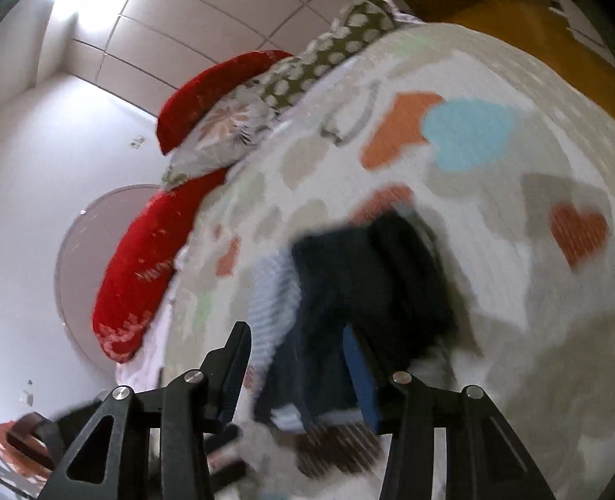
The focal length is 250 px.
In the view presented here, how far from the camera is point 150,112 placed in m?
1.963

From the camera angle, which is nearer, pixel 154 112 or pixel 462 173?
pixel 462 173

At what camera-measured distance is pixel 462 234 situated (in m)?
0.148

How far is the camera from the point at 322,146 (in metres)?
0.354

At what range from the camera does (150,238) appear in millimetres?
746

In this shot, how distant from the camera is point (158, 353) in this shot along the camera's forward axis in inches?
24.15

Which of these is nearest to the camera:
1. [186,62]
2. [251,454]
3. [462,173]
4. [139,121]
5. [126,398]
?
[126,398]

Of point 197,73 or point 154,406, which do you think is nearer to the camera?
point 154,406

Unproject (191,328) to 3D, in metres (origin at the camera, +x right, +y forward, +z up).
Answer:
(-0.231, 0.450, -0.156)

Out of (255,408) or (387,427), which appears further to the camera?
(255,408)

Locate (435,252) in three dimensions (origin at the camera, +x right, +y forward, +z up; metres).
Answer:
(0.088, 0.159, -0.001)

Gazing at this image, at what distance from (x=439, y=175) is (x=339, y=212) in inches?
4.40

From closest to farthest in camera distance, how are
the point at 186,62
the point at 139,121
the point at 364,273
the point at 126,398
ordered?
the point at 126,398 → the point at 364,273 → the point at 186,62 → the point at 139,121

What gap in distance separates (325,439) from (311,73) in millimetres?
673

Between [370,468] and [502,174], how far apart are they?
0.217 meters

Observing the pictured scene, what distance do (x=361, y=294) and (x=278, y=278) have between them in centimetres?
8.0

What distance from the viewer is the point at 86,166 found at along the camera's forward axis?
4.657 ft

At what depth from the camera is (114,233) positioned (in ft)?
4.723

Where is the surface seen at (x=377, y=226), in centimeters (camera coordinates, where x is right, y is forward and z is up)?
(3.8, 13.3, 1.3)

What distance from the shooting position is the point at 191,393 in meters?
0.062

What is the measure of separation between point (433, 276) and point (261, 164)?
0.464m

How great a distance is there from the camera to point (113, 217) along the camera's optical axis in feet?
4.785

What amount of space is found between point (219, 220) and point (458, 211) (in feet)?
1.750
